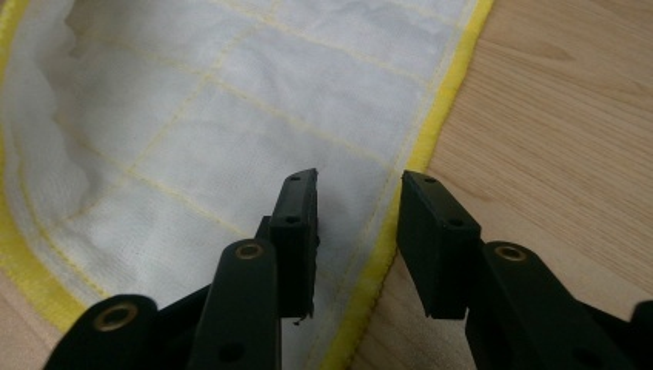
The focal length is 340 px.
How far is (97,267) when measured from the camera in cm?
9.1

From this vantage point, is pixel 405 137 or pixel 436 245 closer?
pixel 436 245

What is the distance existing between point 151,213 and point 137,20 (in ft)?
0.348

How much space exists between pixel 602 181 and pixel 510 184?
0.037 m

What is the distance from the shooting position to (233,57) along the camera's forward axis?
0.475 ft

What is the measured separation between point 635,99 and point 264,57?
16.5cm

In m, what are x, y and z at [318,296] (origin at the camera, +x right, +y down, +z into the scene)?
(-0.002, 0.035, 0.103)

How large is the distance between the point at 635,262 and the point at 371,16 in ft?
0.479

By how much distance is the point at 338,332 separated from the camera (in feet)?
0.322

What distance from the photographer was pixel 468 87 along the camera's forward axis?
0.479 feet

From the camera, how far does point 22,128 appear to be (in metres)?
0.126

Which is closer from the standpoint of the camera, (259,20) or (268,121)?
(268,121)

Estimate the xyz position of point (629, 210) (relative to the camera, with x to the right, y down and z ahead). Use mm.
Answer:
(111, 9, 121)

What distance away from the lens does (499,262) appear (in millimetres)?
65

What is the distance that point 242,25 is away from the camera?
15.5 cm

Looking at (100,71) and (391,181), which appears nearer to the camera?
(391,181)

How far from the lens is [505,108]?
141mm

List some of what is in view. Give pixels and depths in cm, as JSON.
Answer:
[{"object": "cloth", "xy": [270, 93], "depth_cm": 13.7}]
